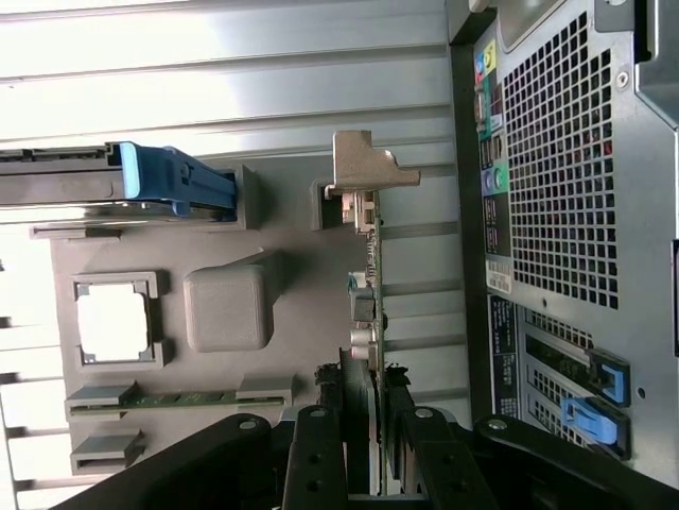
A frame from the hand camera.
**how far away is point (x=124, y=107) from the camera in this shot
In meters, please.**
0.280 m.

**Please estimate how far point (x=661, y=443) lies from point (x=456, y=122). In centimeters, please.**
19.9 cm.

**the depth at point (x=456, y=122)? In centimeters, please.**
26.5 cm.

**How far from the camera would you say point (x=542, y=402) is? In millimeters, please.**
252 mm.

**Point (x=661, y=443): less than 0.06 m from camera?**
No.

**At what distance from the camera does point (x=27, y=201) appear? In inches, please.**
5.2 in.

